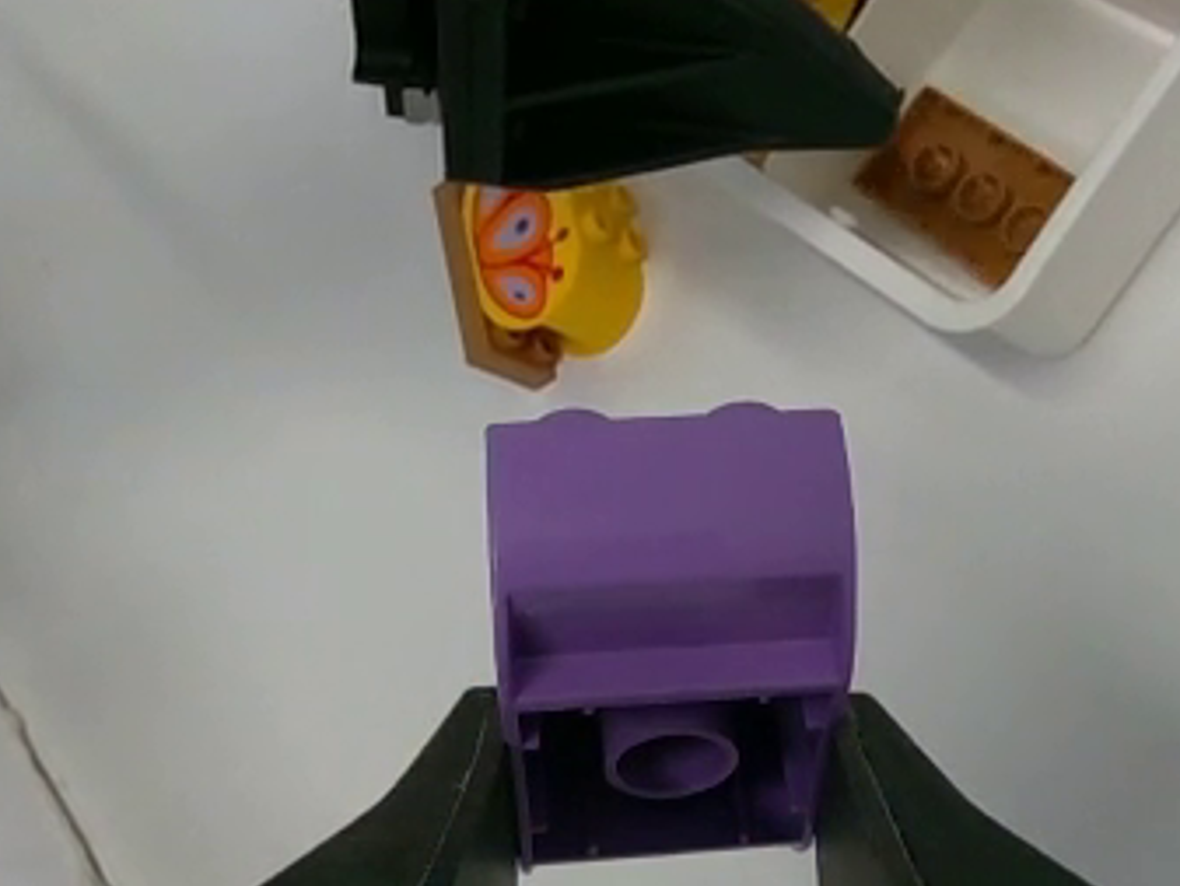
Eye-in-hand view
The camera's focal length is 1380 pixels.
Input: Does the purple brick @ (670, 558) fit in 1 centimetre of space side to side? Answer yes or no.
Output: no
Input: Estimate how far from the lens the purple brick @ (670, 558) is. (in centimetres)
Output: 11.6
